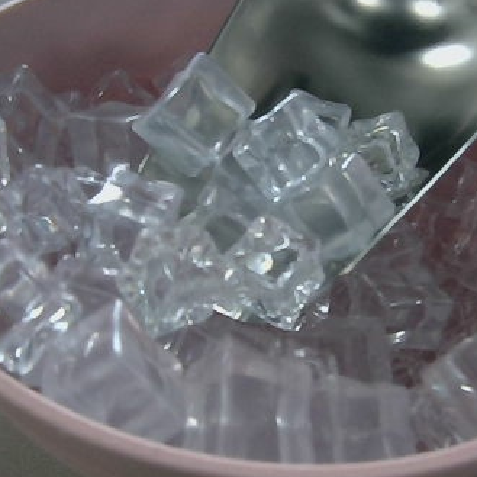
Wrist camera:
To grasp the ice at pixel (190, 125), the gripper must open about 0.032m.
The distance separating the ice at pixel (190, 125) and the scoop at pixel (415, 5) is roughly 0.082m.
